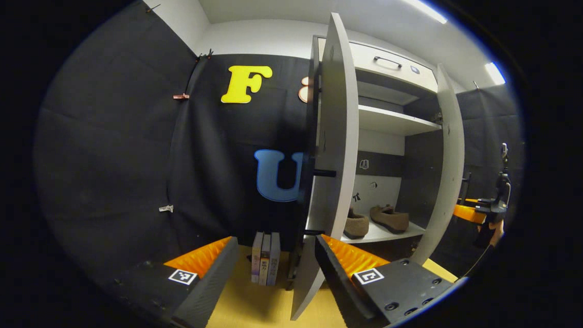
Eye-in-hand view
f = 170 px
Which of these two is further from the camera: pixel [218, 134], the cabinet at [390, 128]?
Pixel [218, 134]
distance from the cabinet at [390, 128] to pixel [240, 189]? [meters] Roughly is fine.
0.86 m
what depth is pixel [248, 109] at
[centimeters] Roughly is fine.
91 cm
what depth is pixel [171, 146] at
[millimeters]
747 mm
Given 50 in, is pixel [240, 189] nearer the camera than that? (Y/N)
Y
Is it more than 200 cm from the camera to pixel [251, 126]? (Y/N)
N
